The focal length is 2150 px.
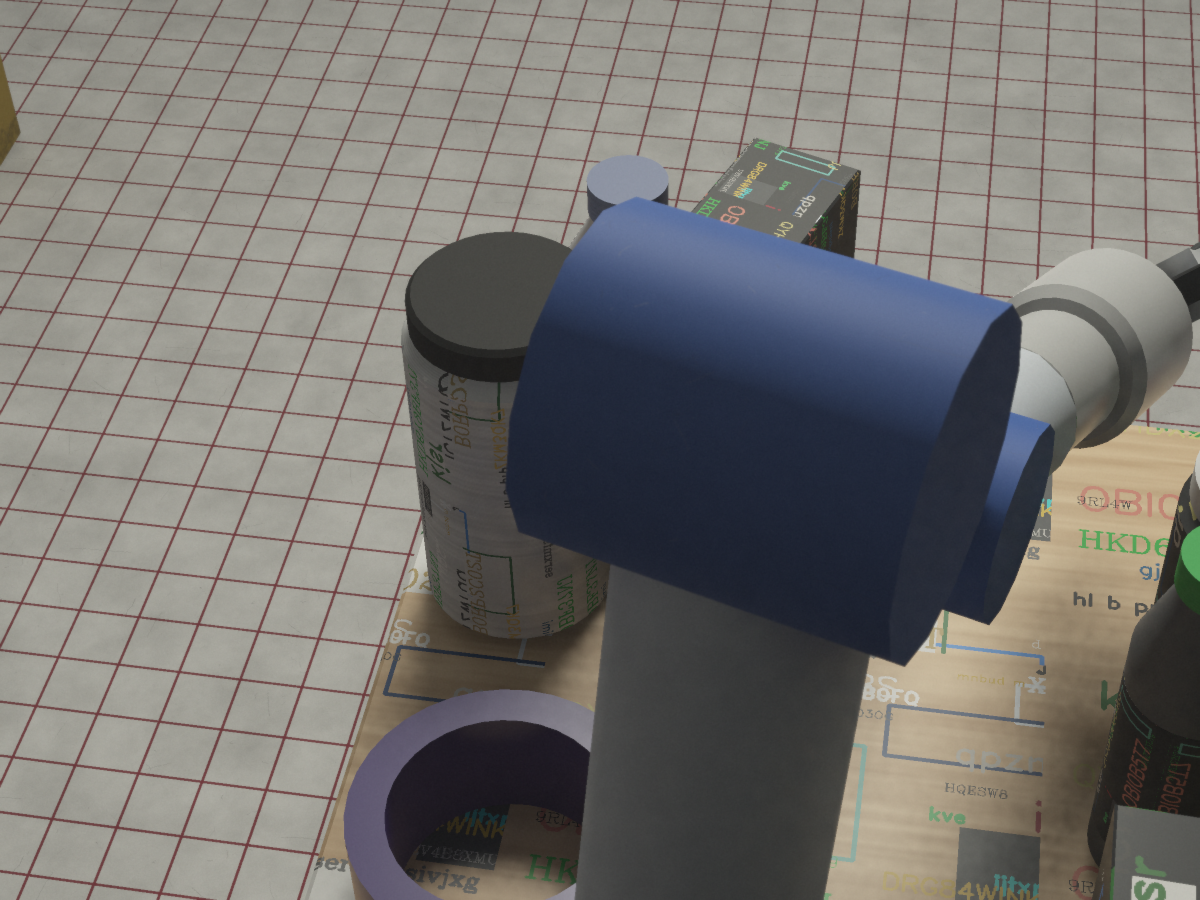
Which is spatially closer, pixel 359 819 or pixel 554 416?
pixel 554 416

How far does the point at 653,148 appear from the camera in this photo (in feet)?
6.761

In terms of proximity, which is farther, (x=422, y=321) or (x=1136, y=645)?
(x=422, y=321)

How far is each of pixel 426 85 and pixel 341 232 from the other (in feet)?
0.788

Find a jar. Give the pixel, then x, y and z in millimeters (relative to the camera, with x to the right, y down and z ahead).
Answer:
[466,437], at (-46, -4, 745)

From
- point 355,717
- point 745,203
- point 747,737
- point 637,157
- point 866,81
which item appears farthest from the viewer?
point 866,81

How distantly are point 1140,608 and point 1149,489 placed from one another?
0.215 ft

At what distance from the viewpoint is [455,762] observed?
0.745 meters

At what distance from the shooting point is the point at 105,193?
2.030 meters

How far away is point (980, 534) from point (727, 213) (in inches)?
6.74

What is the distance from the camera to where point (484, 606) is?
80.7 cm

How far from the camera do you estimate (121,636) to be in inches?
64.39

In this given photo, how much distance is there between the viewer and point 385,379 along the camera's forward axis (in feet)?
6.022

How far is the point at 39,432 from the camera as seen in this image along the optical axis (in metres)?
1.798

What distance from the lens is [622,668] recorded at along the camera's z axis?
0.375 m

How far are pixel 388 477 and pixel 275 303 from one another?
9.80 inches

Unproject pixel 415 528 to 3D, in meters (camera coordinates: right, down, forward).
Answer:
(-0.147, 0.062, 1.709)

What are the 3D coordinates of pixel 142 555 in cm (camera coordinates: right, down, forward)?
(-36.0, 8.3, 169.5)
